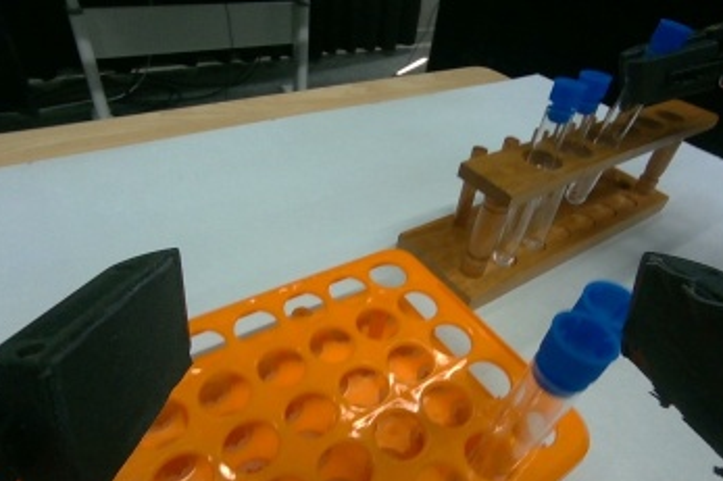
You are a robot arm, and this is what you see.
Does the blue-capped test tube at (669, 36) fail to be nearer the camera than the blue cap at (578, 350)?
yes

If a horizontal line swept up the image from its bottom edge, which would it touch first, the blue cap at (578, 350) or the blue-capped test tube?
the blue cap

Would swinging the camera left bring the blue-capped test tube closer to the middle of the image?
no

